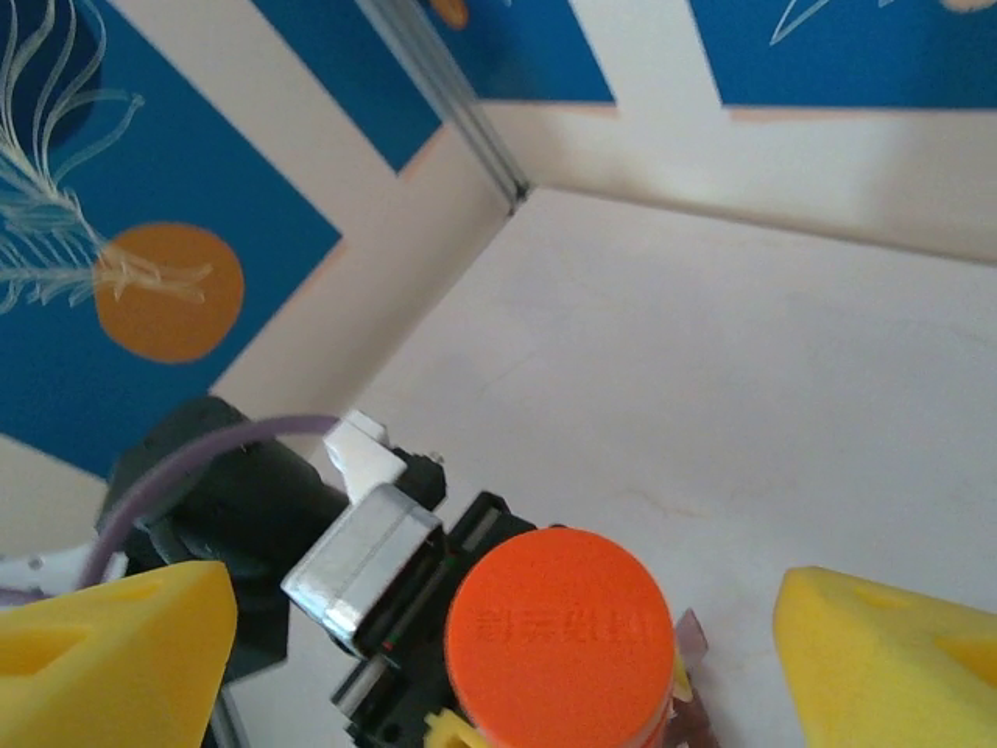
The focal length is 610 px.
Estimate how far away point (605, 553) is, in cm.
14.3
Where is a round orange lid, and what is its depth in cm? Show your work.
Location: (558, 624)
Opposite edges: (446, 638), (672, 638)
Span in pixels = 672 - 446 = 226 px
Physical span ≈ 4.9 cm
Depth = focal length * physical span / span in pixels = 610 * 4.9 / 226 = 13.2 cm
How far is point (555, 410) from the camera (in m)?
0.612
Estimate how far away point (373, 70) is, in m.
0.744
